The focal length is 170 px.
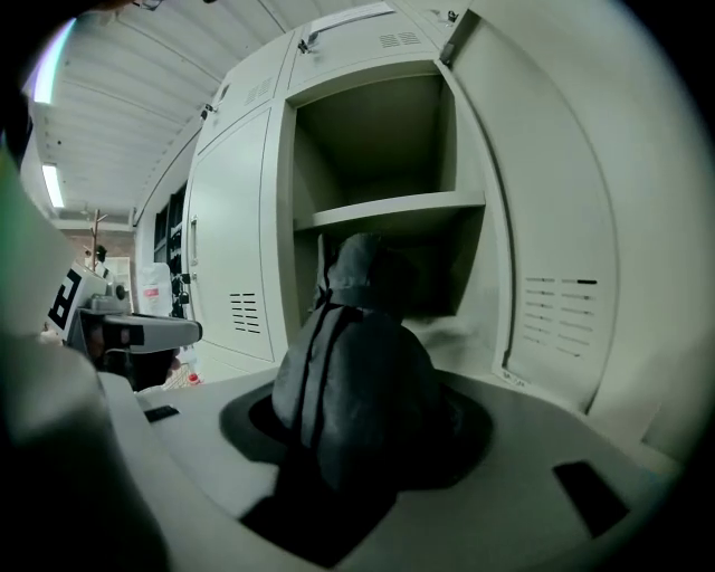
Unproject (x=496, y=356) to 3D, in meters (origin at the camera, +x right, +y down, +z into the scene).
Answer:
(0.145, 0.077, 0.139)

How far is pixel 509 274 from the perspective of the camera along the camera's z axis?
0.424 feet

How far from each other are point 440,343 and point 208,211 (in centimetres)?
47.1

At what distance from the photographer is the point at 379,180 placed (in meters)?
0.518

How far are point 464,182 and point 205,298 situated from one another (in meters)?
0.517

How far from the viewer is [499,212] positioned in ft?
0.422

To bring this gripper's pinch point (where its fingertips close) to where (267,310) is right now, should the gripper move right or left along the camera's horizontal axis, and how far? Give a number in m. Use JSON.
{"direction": "left", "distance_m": 0.114}

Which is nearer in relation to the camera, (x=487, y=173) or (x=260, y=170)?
(x=487, y=173)

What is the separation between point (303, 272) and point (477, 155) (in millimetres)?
308

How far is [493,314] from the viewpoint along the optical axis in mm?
187

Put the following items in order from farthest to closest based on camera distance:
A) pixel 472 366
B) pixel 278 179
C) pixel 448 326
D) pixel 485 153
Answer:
pixel 448 326
pixel 278 179
pixel 472 366
pixel 485 153

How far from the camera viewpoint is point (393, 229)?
0.300m

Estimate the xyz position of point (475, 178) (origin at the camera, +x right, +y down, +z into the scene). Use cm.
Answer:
(16.6, -15.0, 18.8)

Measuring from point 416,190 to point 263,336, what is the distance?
1.869ft

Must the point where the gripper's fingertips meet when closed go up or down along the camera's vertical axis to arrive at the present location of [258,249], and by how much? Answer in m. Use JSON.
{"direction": "up", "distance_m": 0.098}

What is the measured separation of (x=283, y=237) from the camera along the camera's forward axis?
0.204 metres

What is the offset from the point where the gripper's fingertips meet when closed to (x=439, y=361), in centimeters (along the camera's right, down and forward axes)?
(11.0, 4.6, 8.5)

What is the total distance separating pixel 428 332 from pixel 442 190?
339mm

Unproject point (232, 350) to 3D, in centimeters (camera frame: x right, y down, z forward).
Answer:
(-22.0, 11.8, 24.5)

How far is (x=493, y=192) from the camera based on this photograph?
13.0 centimetres

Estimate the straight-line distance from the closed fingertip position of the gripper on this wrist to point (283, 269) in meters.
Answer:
0.149

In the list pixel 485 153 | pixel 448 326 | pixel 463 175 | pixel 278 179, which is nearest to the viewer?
pixel 485 153

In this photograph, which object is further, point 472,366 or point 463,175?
point 463,175

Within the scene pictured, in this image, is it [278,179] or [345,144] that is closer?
[278,179]

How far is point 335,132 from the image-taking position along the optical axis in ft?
0.935

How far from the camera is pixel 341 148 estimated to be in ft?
1.132

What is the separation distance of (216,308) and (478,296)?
0.449 metres
